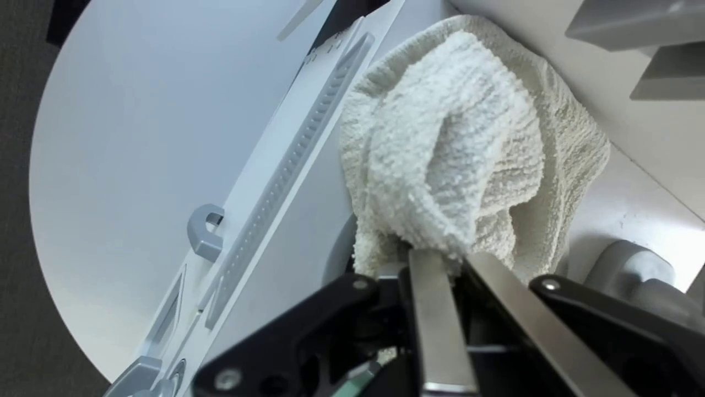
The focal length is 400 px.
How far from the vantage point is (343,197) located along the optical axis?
0.597 feet

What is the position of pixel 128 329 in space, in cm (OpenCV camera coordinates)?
(-33.8, 19.3, 60.7)

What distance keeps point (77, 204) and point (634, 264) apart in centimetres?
63.2

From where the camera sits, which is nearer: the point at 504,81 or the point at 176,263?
the point at 504,81

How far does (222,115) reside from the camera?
56.5cm

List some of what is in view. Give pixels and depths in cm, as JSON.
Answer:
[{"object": "white towel", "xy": [451, 138], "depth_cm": 14.5}]

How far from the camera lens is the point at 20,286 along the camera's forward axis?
1.20 metres

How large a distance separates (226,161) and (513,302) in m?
0.53

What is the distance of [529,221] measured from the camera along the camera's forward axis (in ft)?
0.68

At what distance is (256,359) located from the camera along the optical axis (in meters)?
0.09

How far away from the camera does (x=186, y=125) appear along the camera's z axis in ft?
1.83

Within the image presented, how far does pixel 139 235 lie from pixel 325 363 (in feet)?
1.84

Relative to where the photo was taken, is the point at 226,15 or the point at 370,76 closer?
the point at 370,76

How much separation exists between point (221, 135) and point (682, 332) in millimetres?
555

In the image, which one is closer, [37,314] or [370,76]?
[370,76]

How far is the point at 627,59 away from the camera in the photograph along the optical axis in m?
0.16

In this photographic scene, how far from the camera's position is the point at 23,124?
3.598 feet

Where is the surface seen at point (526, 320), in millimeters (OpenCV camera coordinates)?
(41, 28, 96)
